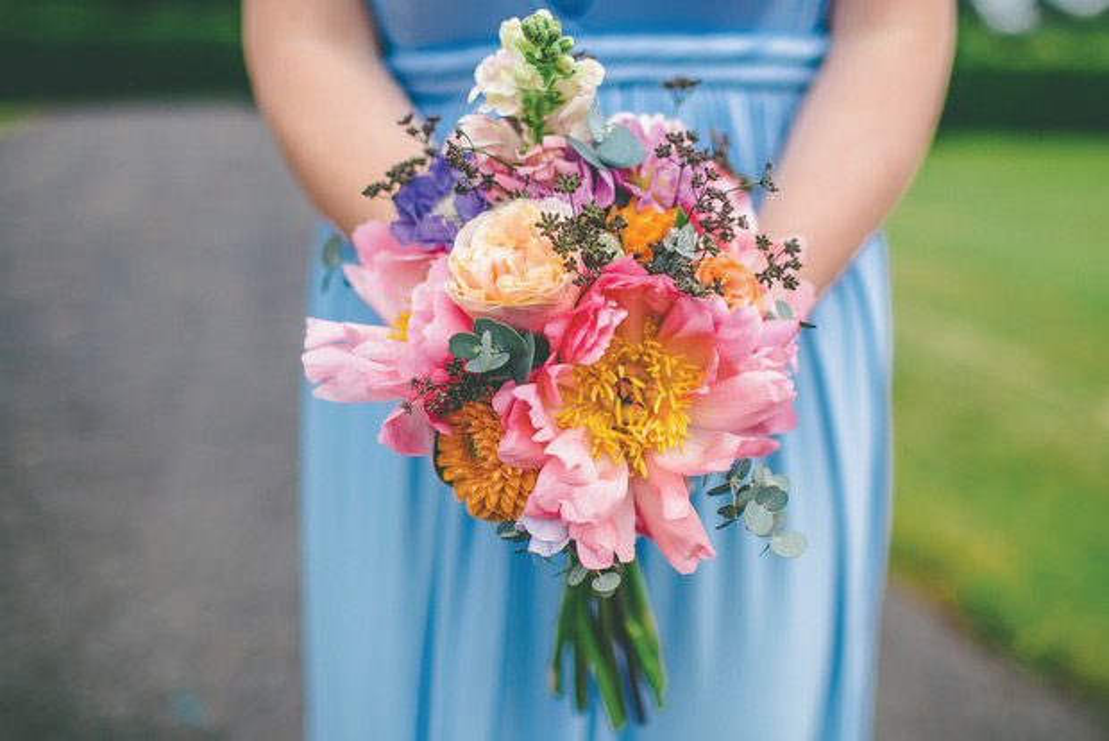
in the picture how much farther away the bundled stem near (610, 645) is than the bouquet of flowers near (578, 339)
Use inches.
5.4 inches
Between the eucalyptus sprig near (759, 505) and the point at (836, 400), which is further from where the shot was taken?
The point at (836, 400)
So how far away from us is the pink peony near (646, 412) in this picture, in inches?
26.7 inches
